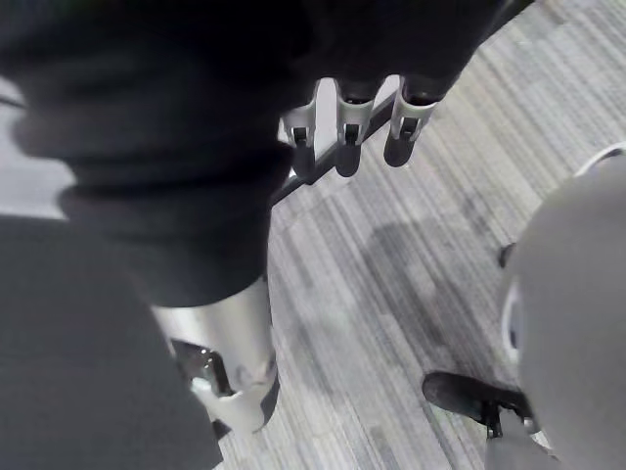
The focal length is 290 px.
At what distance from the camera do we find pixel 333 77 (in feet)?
0.199

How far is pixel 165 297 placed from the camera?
0.118 meters

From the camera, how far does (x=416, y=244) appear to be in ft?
2.060

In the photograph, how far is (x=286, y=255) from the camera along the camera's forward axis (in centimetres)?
79.8

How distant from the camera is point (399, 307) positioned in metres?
0.629

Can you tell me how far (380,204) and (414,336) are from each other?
0.296 meters

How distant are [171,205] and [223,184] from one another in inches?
1.24

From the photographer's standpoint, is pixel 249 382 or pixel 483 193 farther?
pixel 483 193

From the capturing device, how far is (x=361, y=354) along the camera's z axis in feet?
2.160

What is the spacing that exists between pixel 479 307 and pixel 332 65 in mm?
619

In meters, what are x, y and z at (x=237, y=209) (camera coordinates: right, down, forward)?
(-0.016, -0.009, 0.069)

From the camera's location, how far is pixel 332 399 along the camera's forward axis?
68.0 cm

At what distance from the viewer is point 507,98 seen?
0.581 metres

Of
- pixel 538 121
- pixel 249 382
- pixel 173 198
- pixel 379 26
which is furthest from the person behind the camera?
pixel 538 121

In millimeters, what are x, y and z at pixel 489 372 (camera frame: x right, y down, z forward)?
(340, 233, 541)

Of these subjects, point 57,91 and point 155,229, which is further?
point 155,229

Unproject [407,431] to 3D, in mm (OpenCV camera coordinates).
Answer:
(208, 375, 595)

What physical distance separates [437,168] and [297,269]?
0.403 meters

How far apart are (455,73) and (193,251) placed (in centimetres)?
9.2

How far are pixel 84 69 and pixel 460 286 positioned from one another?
25.07 inches

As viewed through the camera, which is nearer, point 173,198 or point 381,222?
point 173,198

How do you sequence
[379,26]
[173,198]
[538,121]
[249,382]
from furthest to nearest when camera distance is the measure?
[538,121] > [249,382] > [173,198] > [379,26]

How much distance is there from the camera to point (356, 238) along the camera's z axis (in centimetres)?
69.6
